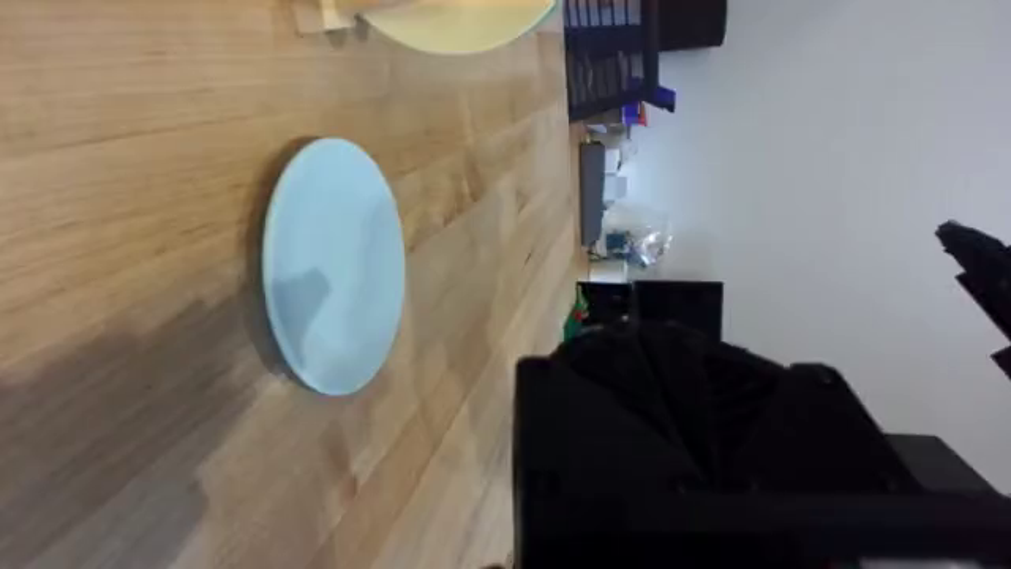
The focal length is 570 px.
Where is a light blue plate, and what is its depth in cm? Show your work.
Pixel: (332, 228)
Edge pixels: (333, 139), (333, 394)
Size in pixels = 394 − 139 = 255 px
Physical size ≈ 11.1 cm
Distance = focal length × physical size / size in pixels = 570 × 11.1 / 255 = 24.8 cm
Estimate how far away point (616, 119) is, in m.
2.305
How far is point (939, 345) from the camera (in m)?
2.182
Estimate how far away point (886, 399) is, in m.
2.301
